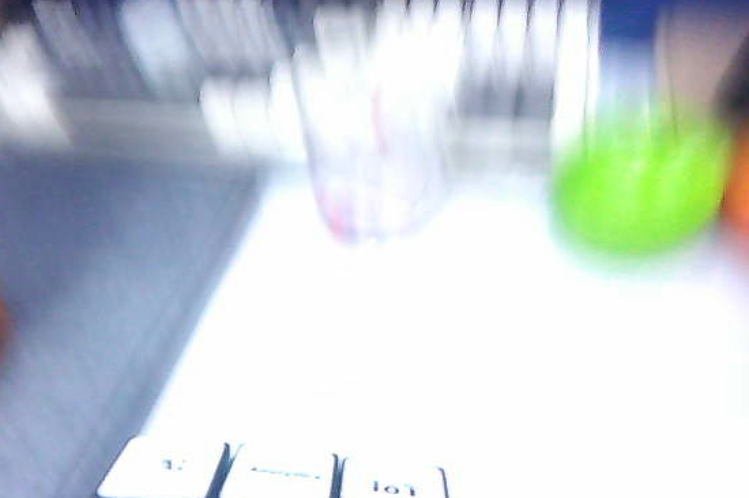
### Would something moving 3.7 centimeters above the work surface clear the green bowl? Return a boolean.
false

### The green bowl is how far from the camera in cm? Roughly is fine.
29

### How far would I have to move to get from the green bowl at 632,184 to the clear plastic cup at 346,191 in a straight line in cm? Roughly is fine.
14

